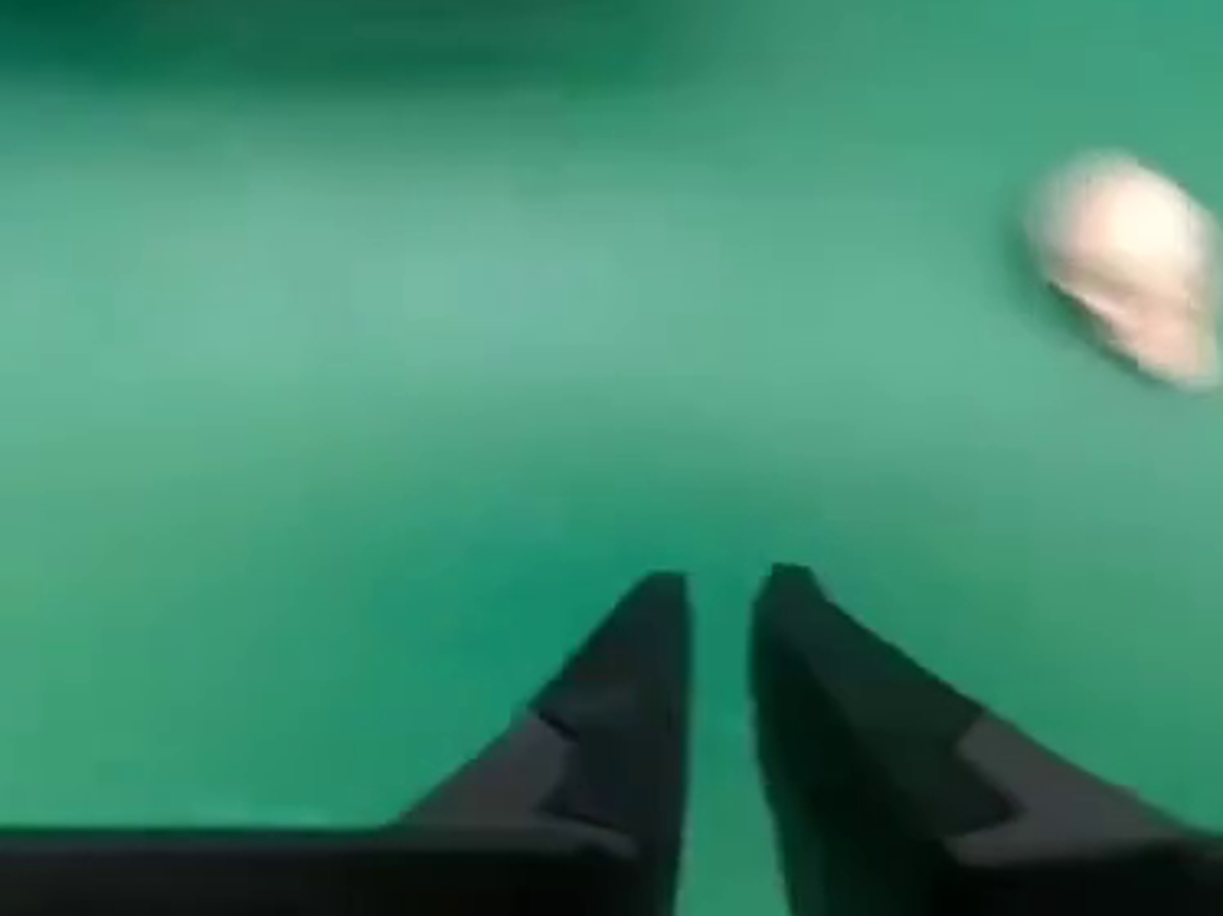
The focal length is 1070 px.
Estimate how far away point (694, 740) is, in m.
0.16
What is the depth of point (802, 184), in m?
0.16
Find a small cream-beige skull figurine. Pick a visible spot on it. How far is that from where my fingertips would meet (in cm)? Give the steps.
Where the fingertips would meet: at (717, 617), depth: about 10.9 cm
Small cream-beige skull figurine: at (1126, 237), depth: about 15.1 cm
Ahead = object depth - fingertip depth = 15.1 - 10.9 = 4.2 cm
Right of the fingertips: about 6.3 cm
Down from the fingertips: about -4.7 cm
Total distance = sqrt(ahead^2 + right^2 + down^2) = sqrt(4.2^2 + 6.3^2 + (-4.7)^2) = 8.9 cm
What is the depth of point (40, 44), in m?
0.17
